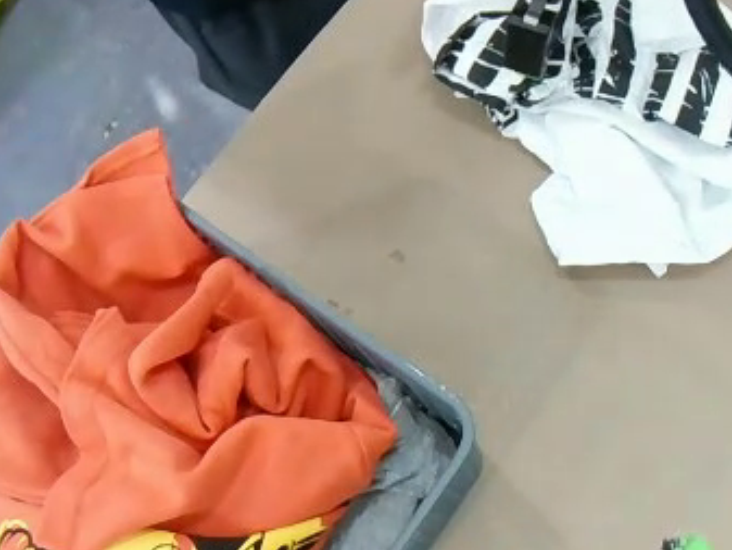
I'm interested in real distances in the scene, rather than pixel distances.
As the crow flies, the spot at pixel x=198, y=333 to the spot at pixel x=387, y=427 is 11.9 cm.
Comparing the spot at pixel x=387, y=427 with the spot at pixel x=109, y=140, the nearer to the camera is the spot at pixel x=387, y=427.
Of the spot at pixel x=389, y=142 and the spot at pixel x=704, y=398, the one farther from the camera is the spot at pixel x=389, y=142.
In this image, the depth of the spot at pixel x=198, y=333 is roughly 43.8 cm.
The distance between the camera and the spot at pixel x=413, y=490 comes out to 49.3 cm.
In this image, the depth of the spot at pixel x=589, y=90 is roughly 53.0 cm.
